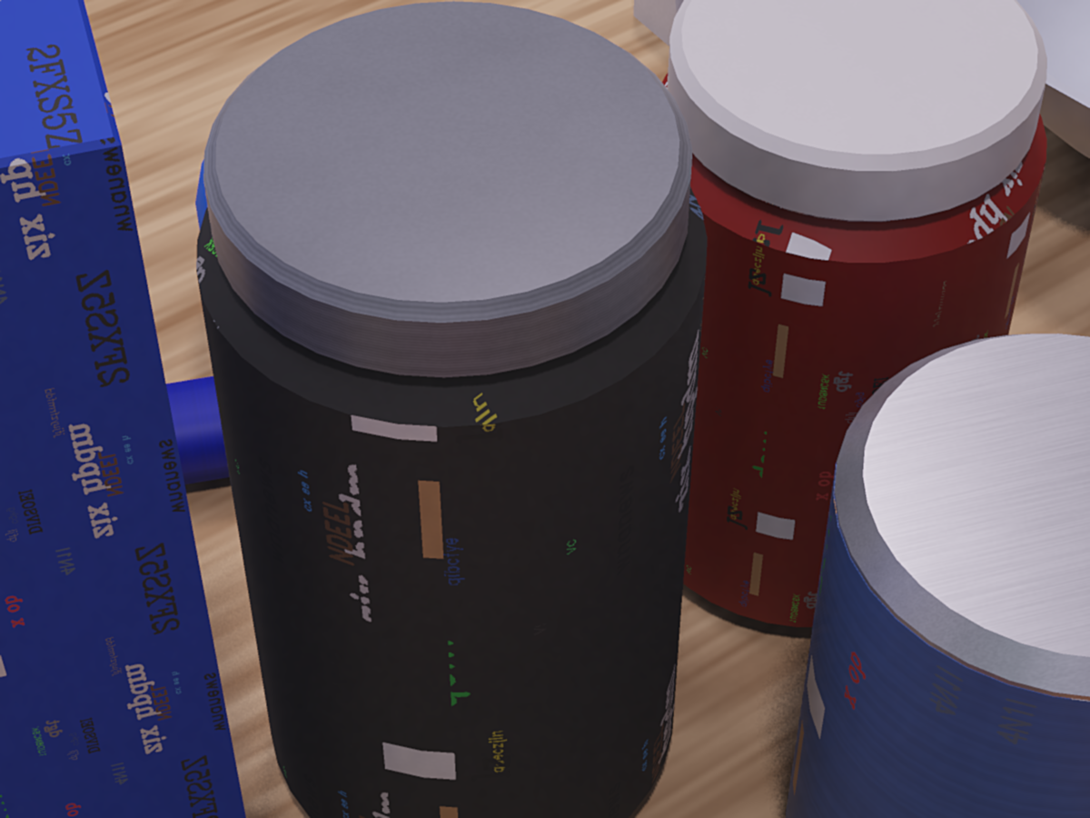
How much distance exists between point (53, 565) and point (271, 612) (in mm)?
73

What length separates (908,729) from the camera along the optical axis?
337 millimetres

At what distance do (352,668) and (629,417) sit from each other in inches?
2.79

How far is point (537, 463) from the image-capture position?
325 millimetres

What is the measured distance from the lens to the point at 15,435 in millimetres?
286

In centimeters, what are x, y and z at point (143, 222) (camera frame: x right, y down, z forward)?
(-9.9, -4.6, 54.1)

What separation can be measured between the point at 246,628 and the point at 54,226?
203 mm

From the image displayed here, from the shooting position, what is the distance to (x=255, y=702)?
442 millimetres

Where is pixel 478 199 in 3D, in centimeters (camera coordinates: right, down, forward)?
(-1.0, -3.1, 32.0)

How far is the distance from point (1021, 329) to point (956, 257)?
0.472 feet

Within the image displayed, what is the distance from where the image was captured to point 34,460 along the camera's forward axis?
0.291 m

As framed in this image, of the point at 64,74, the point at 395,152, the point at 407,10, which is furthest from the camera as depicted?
the point at 407,10

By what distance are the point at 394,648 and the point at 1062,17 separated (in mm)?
314

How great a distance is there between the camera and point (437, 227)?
31.6 centimetres

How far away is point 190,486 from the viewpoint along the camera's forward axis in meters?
0.482

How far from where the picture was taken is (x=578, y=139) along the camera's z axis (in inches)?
12.95

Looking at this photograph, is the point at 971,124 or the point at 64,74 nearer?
the point at 64,74

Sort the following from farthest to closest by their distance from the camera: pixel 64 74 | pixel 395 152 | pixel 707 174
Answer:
pixel 707 174 > pixel 395 152 > pixel 64 74

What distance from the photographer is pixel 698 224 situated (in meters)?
0.344

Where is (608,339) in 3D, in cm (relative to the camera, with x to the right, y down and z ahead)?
(0.9, -1.0, 32.2)

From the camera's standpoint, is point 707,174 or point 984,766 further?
point 707,174

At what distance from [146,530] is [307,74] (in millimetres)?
79
